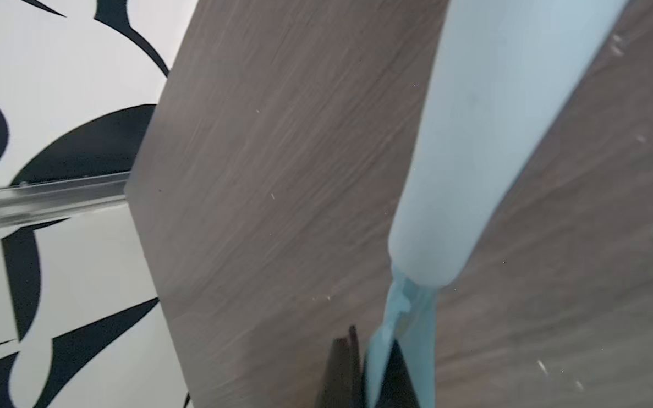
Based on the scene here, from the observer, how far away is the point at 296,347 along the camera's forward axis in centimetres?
25.6

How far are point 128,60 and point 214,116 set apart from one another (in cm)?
11.9

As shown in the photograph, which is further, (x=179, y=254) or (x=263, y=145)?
(x=179, y=254)

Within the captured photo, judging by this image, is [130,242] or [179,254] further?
[130,242]

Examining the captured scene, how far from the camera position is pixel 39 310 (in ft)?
1.527

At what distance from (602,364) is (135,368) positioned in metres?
0.496

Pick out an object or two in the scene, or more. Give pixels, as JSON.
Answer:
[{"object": "light blue shovel", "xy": [534, 64]}]

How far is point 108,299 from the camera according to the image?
1.630ft

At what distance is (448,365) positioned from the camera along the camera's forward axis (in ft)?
0.561

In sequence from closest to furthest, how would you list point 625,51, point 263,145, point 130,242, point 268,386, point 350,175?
point 625,51 < point 350,175 < point 263,145 < point 268,386 < point 130,242

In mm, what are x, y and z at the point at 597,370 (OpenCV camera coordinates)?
(93, 53, 126)

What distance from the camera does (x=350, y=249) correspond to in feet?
0.667

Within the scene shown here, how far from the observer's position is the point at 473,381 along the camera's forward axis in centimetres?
16.3

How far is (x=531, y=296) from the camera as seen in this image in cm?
13.7

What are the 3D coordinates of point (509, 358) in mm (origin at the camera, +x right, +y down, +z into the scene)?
(73, 56, 149)

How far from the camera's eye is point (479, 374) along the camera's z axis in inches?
6.31

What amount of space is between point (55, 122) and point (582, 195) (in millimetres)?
431

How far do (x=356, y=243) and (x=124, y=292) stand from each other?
1.367ft
